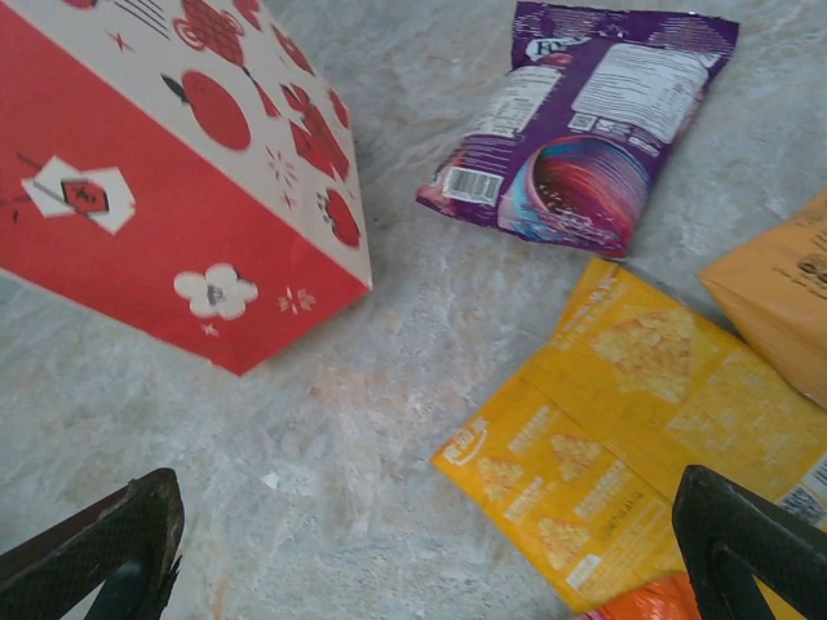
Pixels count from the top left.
Question: Compared with the right side of the image, does the left side show more or less of the yellow packet at (x=620, y=441)?
Options: less | more
Answer: less

Question: Sweeping sideways from the photo's centre, which direction gets you to the bag at (x=157, y=194) before you hit the edge, right or left?
Options: left | right
Answer: left

Question: Swiping the yellow packet at (x=620, y=441) away from the gripper: right or left, from the camera's view?
Options: left | right
Answer: right

